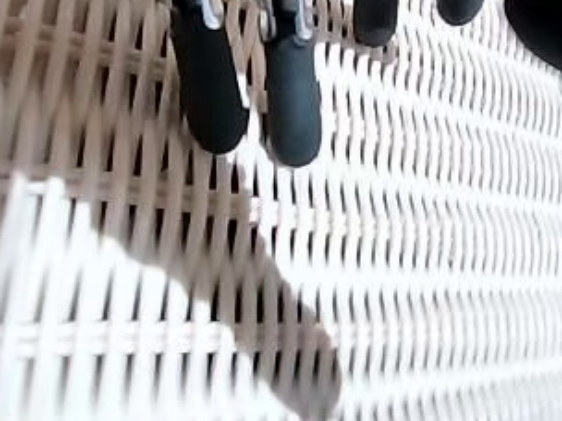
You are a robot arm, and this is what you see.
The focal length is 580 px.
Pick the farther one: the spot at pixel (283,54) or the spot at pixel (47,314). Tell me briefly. I'd go with the spot at pixel (283,54).
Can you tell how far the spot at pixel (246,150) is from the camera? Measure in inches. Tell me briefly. I'd estimate 5.4 inches.
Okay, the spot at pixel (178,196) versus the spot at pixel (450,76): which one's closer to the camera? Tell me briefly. That's the spot at pixel (178,196).
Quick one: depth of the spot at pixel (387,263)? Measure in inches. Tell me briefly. Looks like 6.1 inches.
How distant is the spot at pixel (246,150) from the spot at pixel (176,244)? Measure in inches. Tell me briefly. approx 1.2 inches
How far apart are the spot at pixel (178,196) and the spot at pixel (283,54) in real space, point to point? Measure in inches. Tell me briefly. About 1.5 inches.
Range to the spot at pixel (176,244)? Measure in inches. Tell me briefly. It's about 4.8 inches away.
